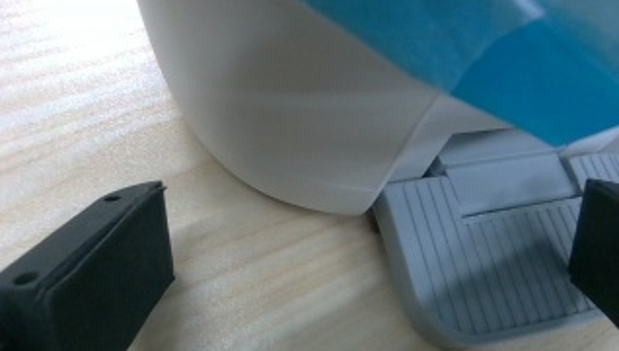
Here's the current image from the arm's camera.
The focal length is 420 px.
<question>Can you tell how far the point at (289, 104) is from the camera? Answer in a sentence.</question>
<answer>It's roughly 6.5 centimeters from the lens.</answer>
<question>Is the grey ribbed pedal seen at (491, 258) nearer than 4.1 centimeters to the camera or not?</question>
<answer>no</answer>
<question>Can you tell how far the point at (349, 139) is from the camera? Tell me briefly.</question>
<answer>7.1 centimeters or so.</answer>
<question>The point at (211, 172) or the point at (454, 273), farther from camera? Answer in a sentence.</question>
<answer>The point at (211, 172) is more distant.</answer>
<question>What is the distance between the camera and the point at (460, 205)? Tell me briefly.</question>
<answer>Approximately 9.7 centimeters.</answer>
<question>Guess how far the point at (10, 88) is from the lens. Answer in a sentence.</question>
<answer>I'd say 12.2 centimeters.</answer>
